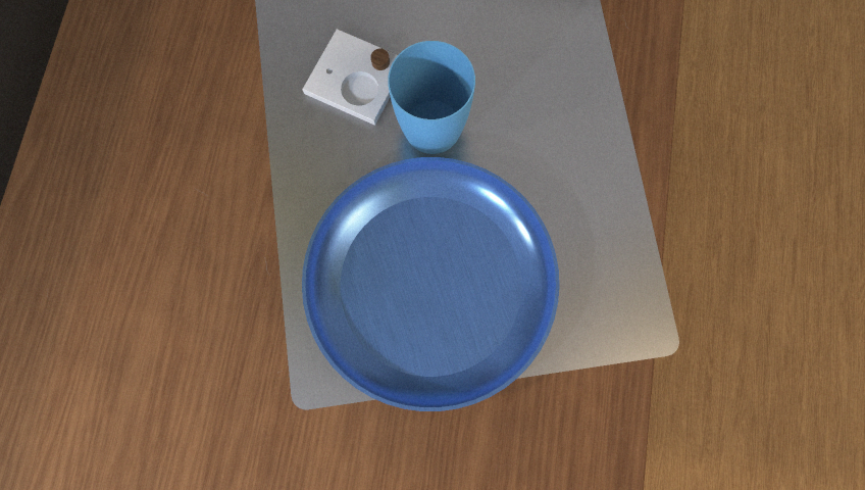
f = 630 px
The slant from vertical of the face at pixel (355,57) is 90°.
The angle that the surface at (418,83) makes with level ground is 83°.
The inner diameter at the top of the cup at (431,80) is 0.076 m.
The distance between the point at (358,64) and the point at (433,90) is 0.087 m.
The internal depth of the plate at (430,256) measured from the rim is 0.031 m.
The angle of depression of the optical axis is 77°.
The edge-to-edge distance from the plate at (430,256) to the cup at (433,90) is 0.011 m.
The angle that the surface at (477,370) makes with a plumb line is 67°.
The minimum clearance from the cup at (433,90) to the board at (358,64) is 0.024 m.
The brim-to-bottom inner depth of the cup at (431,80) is 0.100 m.
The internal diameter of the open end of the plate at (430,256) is 0.236 m.
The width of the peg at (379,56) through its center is 0.019 m.
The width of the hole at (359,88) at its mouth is 0.039 m.
